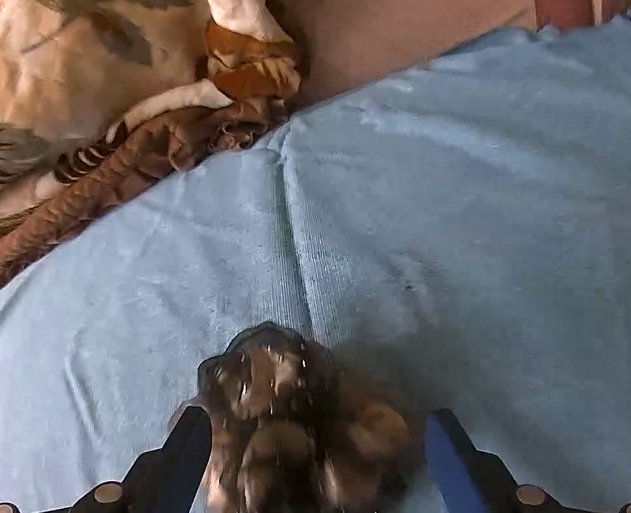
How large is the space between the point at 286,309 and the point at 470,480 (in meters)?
0.145

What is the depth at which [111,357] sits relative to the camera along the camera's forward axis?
9.21 inches

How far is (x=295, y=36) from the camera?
1.025 ft

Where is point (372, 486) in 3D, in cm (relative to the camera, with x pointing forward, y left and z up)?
(11.6, -1.9, -7.6)

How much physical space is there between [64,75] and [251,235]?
0.680 feet

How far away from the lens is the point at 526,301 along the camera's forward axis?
0.168 metres

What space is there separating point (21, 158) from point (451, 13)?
16.08 inches

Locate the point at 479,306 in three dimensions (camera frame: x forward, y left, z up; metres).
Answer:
(0.175, -0.077, -0.022)

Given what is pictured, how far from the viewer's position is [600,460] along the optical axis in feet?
0.375

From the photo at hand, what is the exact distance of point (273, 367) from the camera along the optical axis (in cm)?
13.8

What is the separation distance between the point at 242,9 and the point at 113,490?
29.8 centimetres

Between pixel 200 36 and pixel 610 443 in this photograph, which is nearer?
pixel 610 443

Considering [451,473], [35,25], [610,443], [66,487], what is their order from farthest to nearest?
1. [35,25]
2. [66,487]
3. [610,443]
4. [451,473]

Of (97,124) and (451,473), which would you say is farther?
(97,124)

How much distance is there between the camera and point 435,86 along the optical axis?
29.6 centimetres

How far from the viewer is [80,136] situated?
296 mm

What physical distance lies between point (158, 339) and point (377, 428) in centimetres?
15.6

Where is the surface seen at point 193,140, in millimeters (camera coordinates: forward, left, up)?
(333, 106, 104)

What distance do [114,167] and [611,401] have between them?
1.293ft

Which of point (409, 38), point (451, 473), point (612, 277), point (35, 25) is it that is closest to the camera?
point (451, 473)

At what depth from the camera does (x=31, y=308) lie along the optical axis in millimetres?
309

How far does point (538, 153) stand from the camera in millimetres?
218

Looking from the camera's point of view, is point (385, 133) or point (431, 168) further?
point (385, 133)
